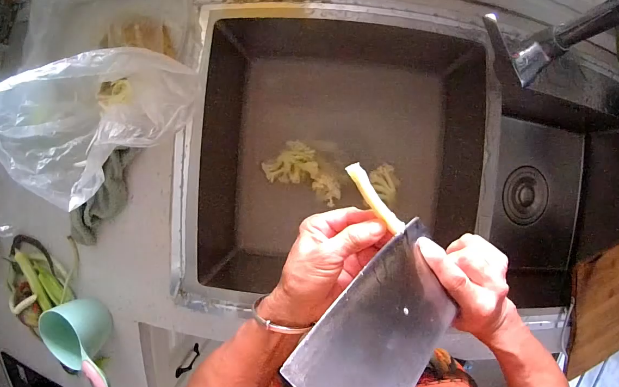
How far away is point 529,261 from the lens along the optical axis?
0.556 metres

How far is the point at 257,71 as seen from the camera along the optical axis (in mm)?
551

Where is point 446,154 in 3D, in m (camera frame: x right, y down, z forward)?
(0.236, -0.068, 0.546)

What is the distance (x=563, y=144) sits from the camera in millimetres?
530

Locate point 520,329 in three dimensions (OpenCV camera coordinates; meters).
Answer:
(0.220, 0.138, 0.277)

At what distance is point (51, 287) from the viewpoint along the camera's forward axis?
0.441 meters

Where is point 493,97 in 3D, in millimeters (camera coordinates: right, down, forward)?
(237, -125, 375)

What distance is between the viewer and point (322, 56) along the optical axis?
0.536 m

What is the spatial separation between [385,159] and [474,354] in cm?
35.5

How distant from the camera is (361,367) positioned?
0.160 metres

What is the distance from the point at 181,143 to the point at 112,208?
5.44 inches

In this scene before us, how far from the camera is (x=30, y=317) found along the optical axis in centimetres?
41.6

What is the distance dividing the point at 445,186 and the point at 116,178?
0.522 m

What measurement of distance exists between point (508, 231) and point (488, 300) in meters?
0.397

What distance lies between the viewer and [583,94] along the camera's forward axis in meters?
0.370

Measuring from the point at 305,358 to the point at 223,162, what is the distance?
45.7cm

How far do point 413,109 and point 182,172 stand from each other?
1.247 ft

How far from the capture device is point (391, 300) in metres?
0.206
